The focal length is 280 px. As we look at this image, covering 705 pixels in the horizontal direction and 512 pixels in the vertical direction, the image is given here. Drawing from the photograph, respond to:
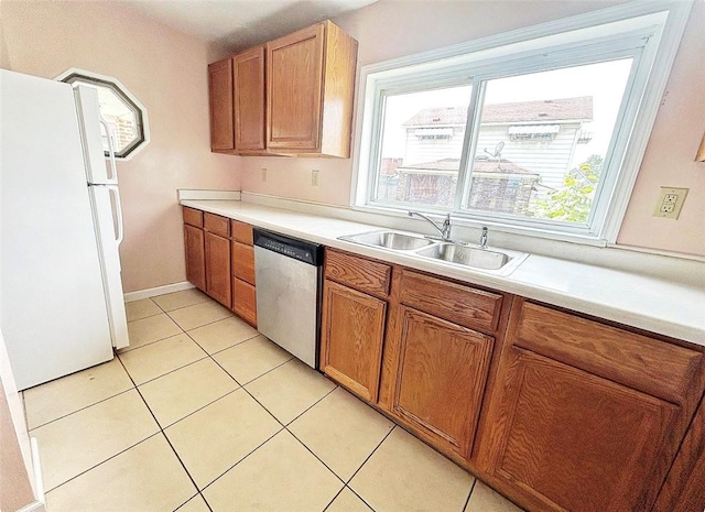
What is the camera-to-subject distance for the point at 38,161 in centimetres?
131

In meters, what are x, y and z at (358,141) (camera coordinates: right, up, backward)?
(0.04, 0.80, -1.98)

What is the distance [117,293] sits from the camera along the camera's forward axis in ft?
5.53

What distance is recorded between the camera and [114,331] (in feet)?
5.63

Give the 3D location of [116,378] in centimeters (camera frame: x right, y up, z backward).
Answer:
(-133, -69, -159)

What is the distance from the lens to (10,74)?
1.19 meters

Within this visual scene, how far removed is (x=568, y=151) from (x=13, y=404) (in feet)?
8.22

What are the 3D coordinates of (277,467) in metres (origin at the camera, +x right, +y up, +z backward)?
(-0.31, -0.87, -1.17)

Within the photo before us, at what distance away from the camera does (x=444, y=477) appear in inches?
46.5

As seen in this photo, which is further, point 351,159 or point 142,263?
point 142,263

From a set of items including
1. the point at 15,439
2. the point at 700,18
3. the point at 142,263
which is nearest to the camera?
the point at 15,439

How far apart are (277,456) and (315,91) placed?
6.47 feet

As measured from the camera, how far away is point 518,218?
5.00ft

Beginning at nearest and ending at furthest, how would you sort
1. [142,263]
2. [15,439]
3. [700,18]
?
[15,439], [700,18], [142,263]

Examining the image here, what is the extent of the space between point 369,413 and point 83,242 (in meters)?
1.77

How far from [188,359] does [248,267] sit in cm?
68

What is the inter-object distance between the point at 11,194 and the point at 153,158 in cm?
127

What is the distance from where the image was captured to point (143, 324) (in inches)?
84.2

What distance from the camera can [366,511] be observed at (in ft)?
3.40

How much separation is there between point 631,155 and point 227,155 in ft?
9.88

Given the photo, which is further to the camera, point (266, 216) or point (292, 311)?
point (266, 216)

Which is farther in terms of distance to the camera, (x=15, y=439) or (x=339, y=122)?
(x=339, y=122)

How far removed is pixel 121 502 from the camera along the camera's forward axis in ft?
3.29
